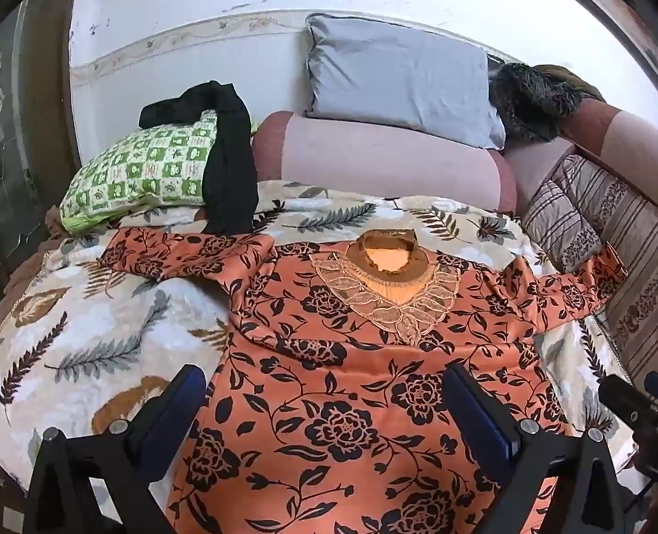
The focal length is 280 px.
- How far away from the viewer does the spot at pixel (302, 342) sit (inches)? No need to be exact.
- 12 in.
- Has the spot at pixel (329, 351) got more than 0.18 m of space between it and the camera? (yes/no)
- Yes.
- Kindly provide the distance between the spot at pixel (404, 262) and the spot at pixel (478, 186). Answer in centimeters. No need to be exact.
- 42 cm.
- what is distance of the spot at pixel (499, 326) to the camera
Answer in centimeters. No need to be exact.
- 39 cm.
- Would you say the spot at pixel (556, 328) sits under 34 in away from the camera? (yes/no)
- Yes.
